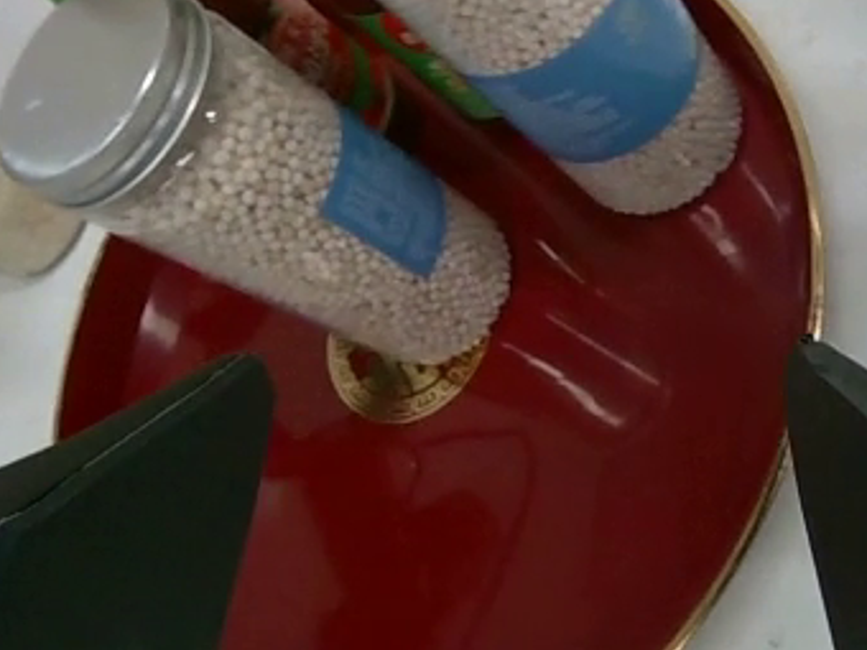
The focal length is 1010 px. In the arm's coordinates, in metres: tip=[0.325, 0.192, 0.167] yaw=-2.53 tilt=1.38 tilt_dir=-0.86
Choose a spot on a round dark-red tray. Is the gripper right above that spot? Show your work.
Round dark-red tray: at (498, 531)
Spot straight below the gripper: (811, 538)
Offset right in the picture ≈ -0.095 m
Offset up in the picture ≈ 0.011 m
Picture right, in the arm's axes = (cos(yaw), sin(yaw)) = (cos(-2.53), sin(-2.53)) = (-0.819, -0.574)
Picture up, in the arm's axes = (-sin(yaw), cos(yaw)) = (0.574, -0.819)
Move = offset right * picture right + offset up * picture up = -0.095 * (-0.819, -0.574) + 0.011 * (0.574, -0.819) = (0.084, 0.046) m
New position = tip + move = (0.325, 0.192) + (0.084, 0.046) = (0.409, 0.238) m
Distance to move = sqrt(0.084^2 + 0.046^2) = 0.096 m
Lined up (within 0.02 m)? 0.096 >= 0.02, so no
